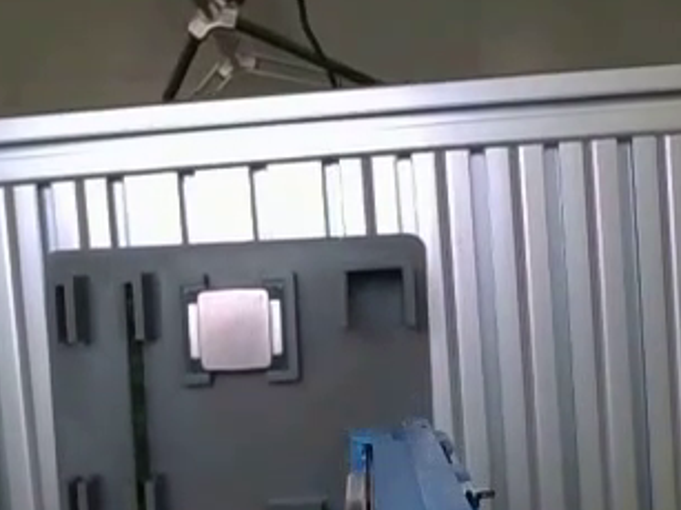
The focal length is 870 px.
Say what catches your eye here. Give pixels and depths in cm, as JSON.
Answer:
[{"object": "grey tray", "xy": [344, 413], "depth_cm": 46.5}]

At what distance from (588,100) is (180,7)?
3.086 ft

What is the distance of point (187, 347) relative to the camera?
459 mm

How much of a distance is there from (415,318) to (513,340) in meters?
0.067

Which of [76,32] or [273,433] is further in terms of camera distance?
[76,32]

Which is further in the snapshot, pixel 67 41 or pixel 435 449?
pixel 67 41

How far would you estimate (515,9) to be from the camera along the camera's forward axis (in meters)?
1.279

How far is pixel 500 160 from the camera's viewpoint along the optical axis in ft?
1.569

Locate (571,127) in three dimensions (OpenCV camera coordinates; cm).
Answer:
(12.5, -6.8, 47.8)

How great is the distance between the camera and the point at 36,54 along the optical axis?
130.2cm

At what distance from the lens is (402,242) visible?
47.0cm

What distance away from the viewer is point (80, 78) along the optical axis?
1298 mm

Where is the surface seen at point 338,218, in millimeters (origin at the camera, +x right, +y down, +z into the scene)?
(-1, -19, 479)

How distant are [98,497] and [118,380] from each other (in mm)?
66

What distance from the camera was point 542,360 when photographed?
1.549ft

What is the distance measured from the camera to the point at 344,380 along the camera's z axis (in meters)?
0.465

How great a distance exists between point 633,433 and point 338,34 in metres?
0.926

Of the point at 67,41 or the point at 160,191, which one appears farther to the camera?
the point at 67,41
